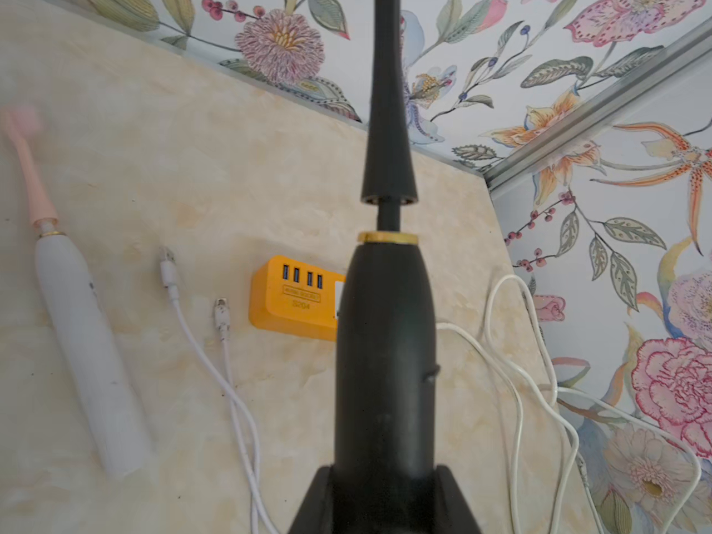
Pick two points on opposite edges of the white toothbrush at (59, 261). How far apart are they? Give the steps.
Actual size ~ 22.4 cm
Edges: (6, 108), (133, 470)
Apparent size = sqrt((133 - 6)**2 + (470 - 108)**2) = 384 px
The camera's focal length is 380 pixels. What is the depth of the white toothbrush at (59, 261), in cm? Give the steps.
Depth = focal length * actual size / apparent size = 380 * 22.4 / 384 = 22.2 cm
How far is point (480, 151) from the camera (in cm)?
67.4
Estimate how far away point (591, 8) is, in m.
0.44
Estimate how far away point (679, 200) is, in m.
0.55
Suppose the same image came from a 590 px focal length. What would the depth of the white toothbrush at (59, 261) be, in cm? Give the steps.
Depth = focal length * actual size / apparent size = 590 * 22.4 / 384 = 34.4 cm
